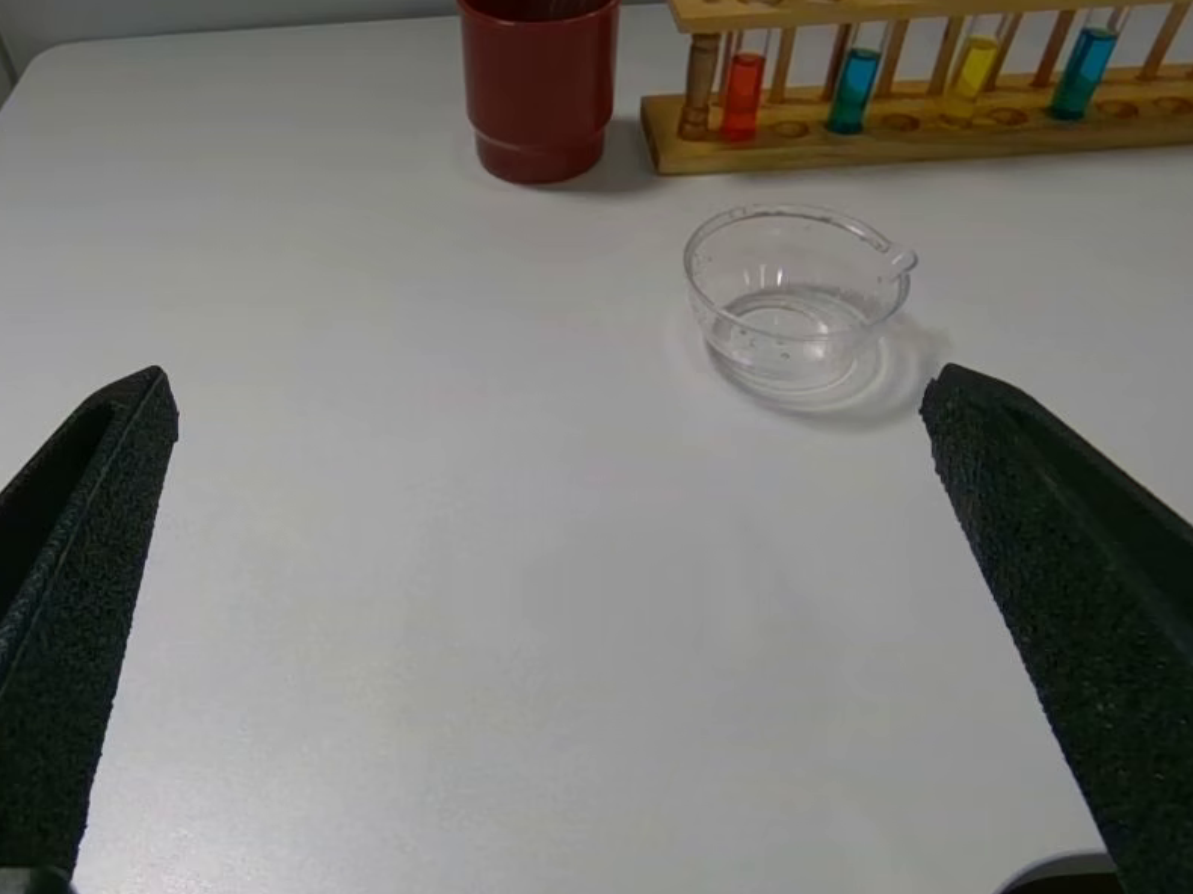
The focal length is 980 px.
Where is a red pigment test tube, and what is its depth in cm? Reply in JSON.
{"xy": [748, 65], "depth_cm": 49.2}
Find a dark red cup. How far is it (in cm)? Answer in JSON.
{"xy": [539, 50], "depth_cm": 45.6}
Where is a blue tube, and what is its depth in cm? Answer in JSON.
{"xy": [1083, 73], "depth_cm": 48.1}
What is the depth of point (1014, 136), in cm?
49.5
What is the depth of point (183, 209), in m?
0.512
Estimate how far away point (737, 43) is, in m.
0.490
